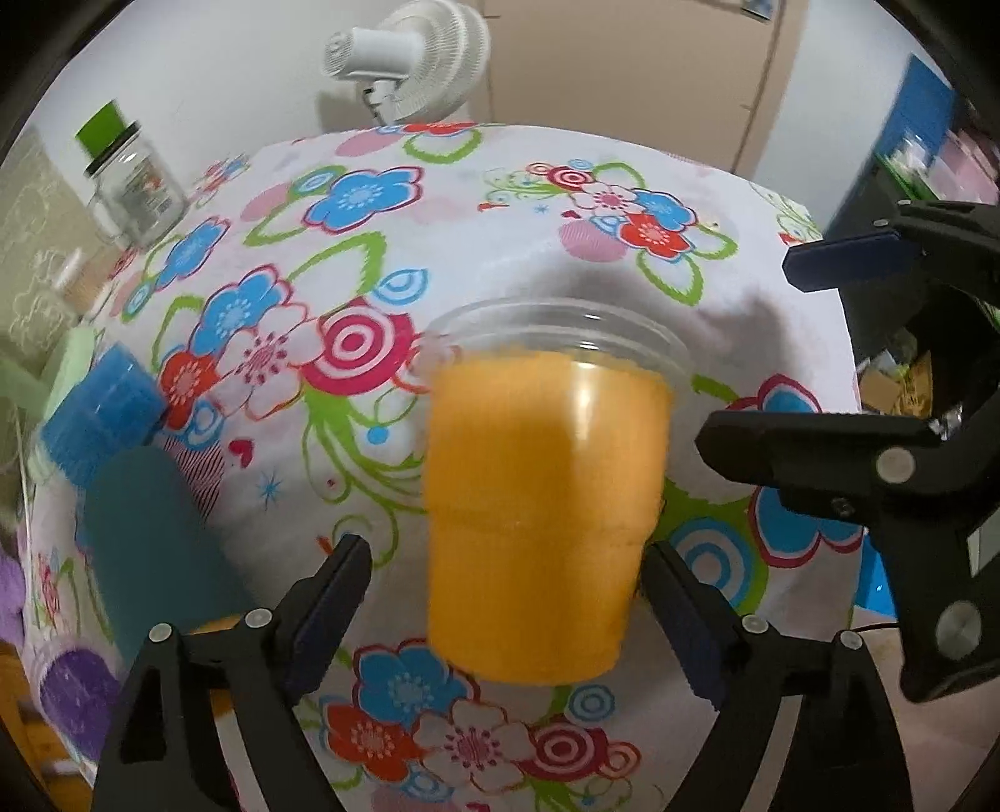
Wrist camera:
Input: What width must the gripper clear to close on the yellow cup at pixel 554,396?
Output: 0.06 metres
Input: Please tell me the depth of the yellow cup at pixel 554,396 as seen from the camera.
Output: 0.08 metres
